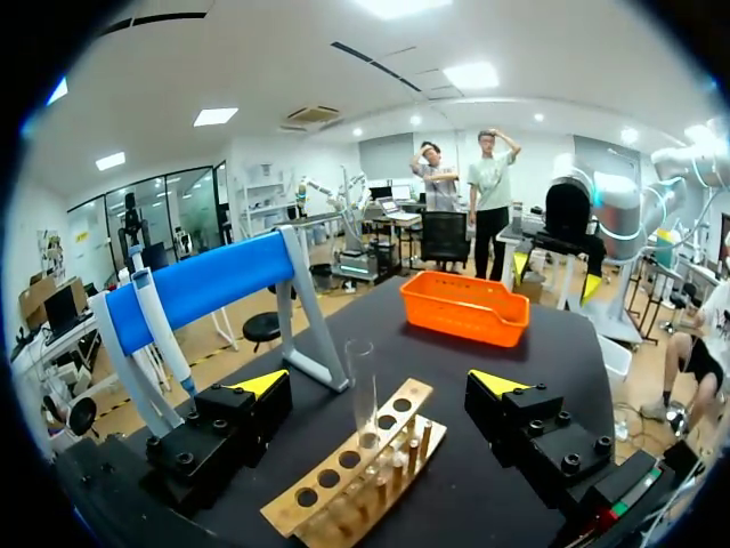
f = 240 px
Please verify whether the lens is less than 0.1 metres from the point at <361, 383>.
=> nope
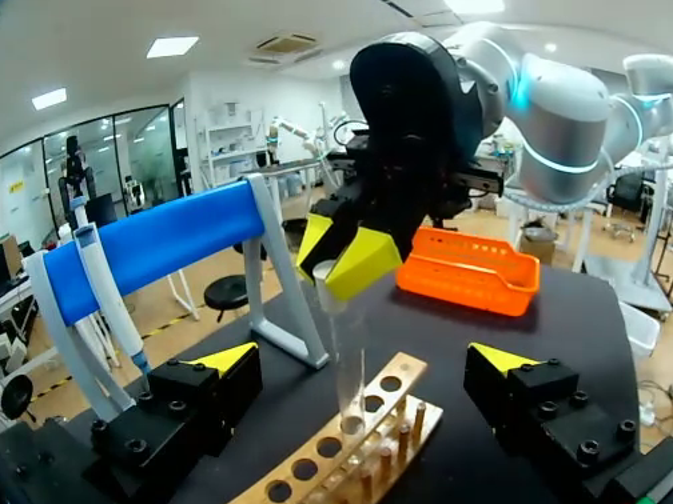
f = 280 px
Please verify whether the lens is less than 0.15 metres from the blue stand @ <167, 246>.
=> nope
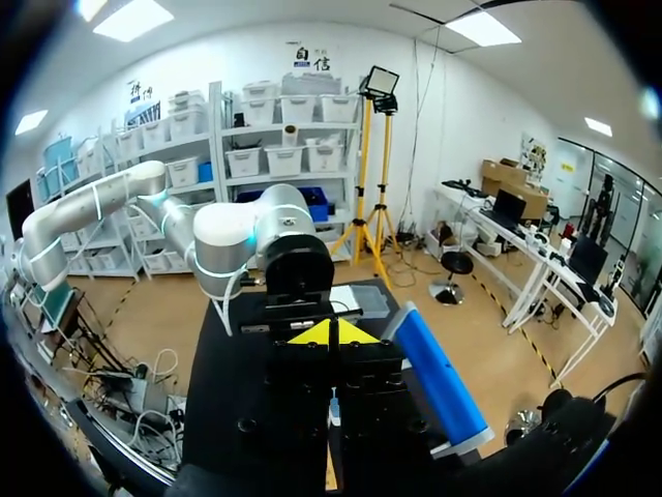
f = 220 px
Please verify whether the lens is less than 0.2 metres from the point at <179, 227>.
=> nope
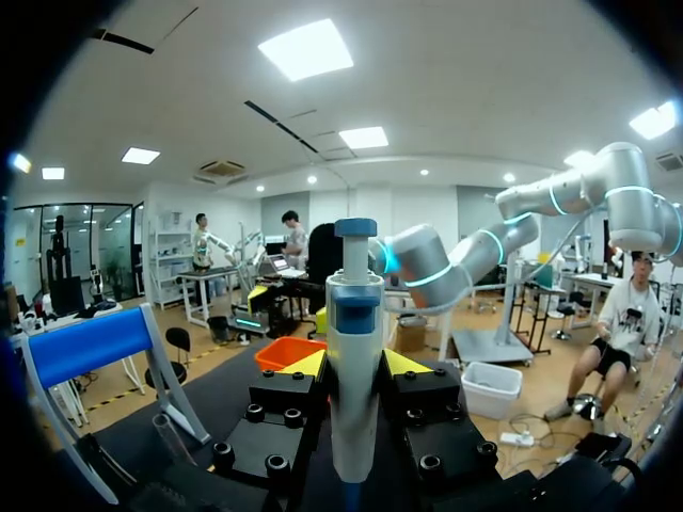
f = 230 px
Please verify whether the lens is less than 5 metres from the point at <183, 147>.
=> yep
